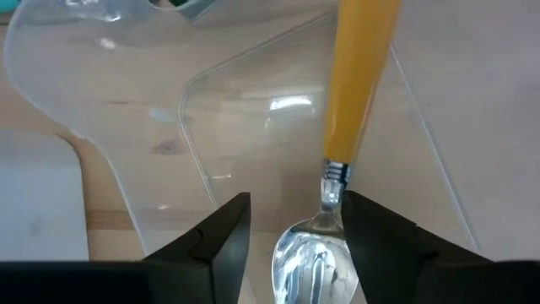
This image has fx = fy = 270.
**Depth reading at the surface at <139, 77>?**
About 0.161m

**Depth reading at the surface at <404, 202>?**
About 0.140m

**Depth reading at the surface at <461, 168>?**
About 0.136m

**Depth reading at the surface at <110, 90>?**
About 0.164m

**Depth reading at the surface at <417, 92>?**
About 0.138m

